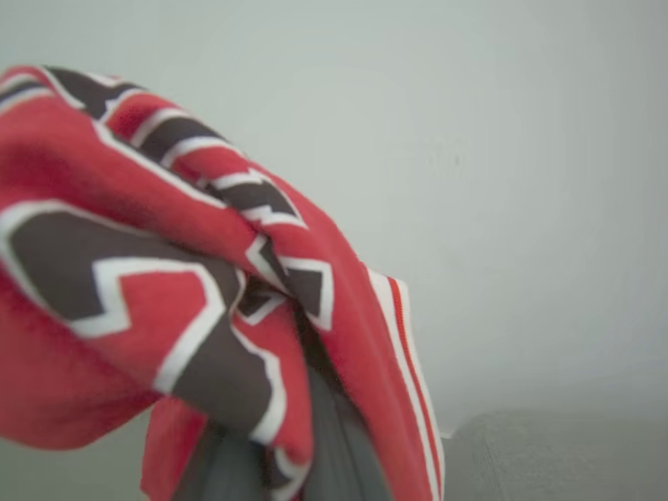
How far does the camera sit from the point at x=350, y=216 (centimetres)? The camera is 59.9 centimetres from the point at x=350, y=216.
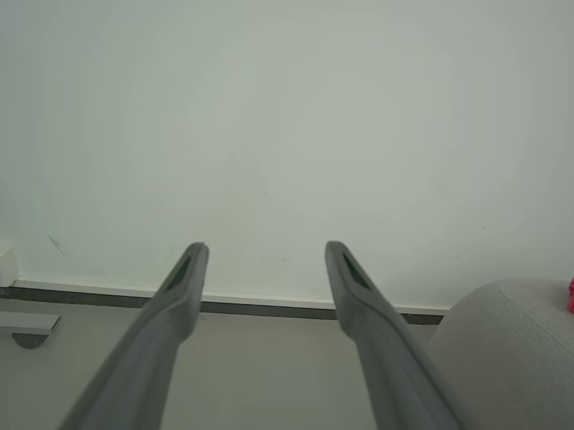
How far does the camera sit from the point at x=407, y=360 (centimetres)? The camera is 6.5 centimetres from the point at x=407, y=360.
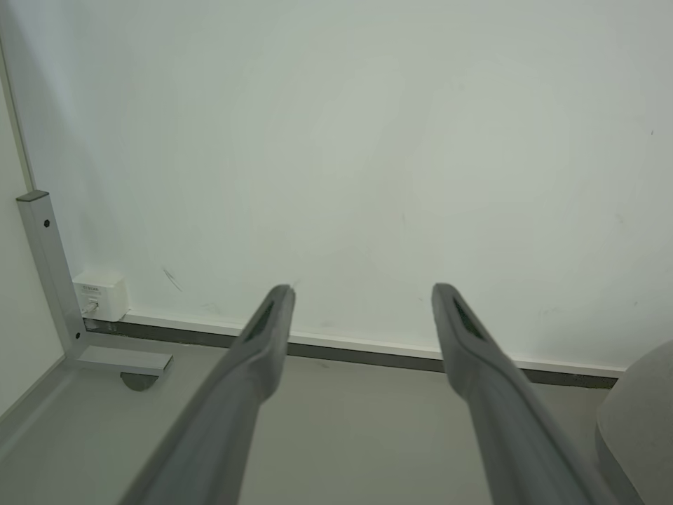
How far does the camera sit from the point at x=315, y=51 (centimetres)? The camera is 55.9 centimetres from the point at x=315, y=51.
